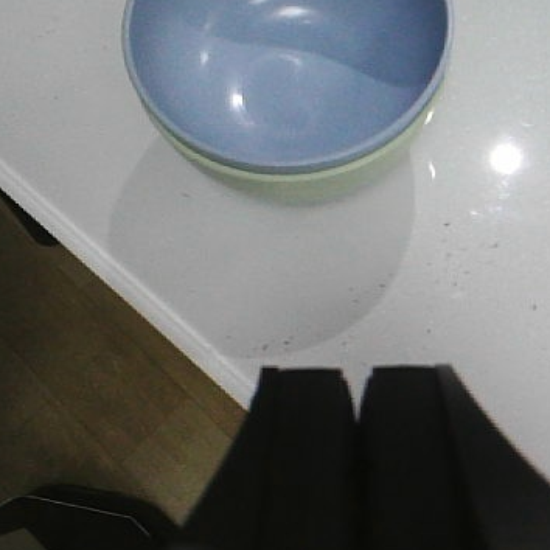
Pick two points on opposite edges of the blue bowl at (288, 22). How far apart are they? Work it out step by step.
Physical size ≈ 13.1 cm
Opposite edges: (123, 34), (449, 34)
Size in pixels = 449 - 123 = 326 px
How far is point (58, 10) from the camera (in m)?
0.414
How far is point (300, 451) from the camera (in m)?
0.093
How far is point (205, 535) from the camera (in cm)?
7.9
